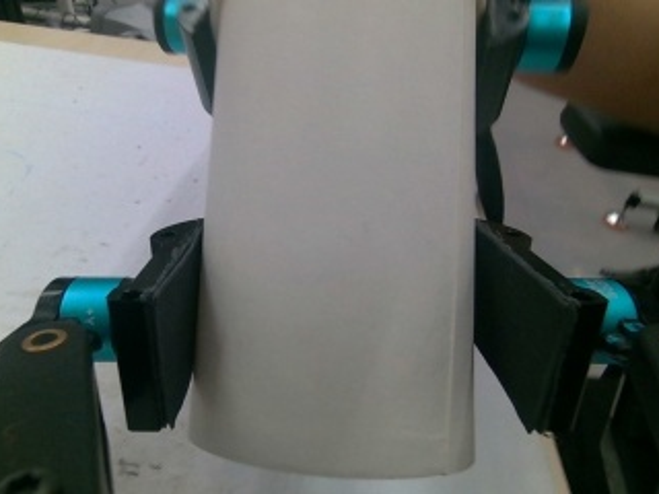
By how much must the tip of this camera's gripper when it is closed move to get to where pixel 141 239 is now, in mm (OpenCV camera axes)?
(-109, -11, 135)

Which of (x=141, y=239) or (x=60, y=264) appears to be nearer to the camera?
(x=60, y=264)

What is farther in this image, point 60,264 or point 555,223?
point 555,223

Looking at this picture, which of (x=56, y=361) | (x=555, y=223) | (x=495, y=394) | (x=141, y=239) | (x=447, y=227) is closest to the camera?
(x=56, y=361)

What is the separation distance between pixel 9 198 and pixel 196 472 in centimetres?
20.9

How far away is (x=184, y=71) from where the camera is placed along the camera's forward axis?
1.435 feet

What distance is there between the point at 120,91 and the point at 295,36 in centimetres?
37.0

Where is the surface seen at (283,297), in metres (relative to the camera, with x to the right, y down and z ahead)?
(-0.008, 0.009, 0.078)

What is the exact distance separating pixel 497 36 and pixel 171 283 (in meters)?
0.09

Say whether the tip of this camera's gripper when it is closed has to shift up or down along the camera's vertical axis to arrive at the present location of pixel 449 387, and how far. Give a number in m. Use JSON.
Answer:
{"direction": "down", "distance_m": 0.017}

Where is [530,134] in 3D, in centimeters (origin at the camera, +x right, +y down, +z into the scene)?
(93.2, -52.5, 216.1)

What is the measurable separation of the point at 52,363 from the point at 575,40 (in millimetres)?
124

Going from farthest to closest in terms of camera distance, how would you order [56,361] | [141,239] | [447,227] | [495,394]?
1. [141,239]
2. [495,394]
3. [447,227]
4. [56,361]

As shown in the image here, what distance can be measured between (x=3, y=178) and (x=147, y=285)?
0.901 feet

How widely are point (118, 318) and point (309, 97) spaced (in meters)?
0.05

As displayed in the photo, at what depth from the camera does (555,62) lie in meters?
0.11

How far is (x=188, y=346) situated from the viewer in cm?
8.6

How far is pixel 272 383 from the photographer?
0.08 metres

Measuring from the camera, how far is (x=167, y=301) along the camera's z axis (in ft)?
0.24

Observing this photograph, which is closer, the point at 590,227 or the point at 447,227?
the point at 447,227

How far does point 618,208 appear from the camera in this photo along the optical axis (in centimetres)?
177.1

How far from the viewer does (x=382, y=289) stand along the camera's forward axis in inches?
3.09

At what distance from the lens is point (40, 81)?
38.1 cm

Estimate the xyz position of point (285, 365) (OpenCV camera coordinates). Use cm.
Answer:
(-0.8, 2.1, 7.7)

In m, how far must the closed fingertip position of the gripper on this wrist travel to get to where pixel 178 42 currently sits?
0.08

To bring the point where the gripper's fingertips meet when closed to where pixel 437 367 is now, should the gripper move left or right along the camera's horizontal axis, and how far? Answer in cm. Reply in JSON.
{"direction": "right", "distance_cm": 1.8}

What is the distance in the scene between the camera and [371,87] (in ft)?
0.26
